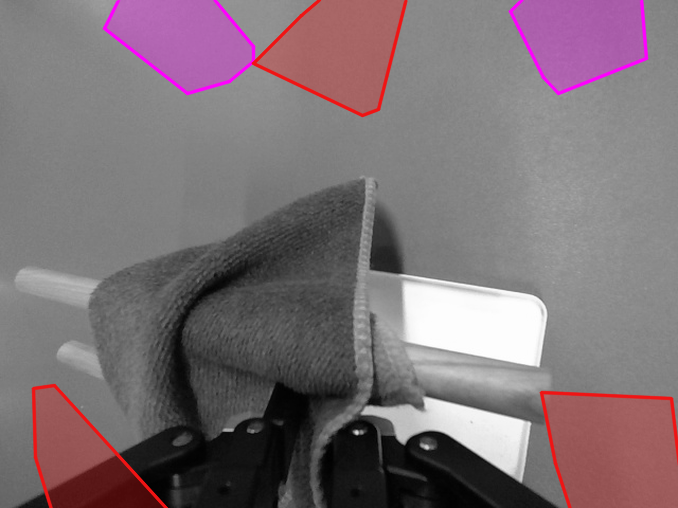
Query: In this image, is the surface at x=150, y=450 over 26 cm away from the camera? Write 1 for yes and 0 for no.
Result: 0
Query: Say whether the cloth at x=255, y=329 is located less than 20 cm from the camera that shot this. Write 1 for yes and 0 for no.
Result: 1
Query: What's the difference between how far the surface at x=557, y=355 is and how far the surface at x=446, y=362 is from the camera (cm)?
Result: Approx. 9.6 cm.
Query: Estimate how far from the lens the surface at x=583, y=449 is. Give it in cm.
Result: Approx. 20.8 cm.
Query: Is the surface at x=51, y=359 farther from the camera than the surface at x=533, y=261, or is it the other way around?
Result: The surface at x=51, y=359.
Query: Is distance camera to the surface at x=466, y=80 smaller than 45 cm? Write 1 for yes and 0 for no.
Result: 1
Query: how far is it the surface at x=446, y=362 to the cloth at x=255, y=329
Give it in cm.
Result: Approx. 5.9 cm.
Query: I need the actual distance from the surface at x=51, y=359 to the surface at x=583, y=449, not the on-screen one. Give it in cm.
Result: Approx. 43.7 cm.
